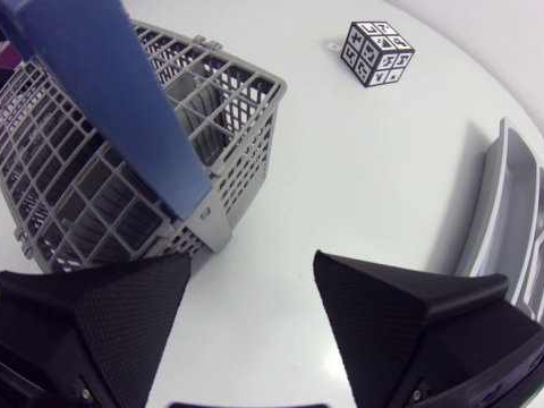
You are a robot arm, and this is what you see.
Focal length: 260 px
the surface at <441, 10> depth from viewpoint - 32 centimetres
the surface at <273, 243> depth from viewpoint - 21 centimetres
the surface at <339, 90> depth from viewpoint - 27 centimetres
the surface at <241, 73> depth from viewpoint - 13 centimetres
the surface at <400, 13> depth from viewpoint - 36 centimetres
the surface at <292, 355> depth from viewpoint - 19 centimetres
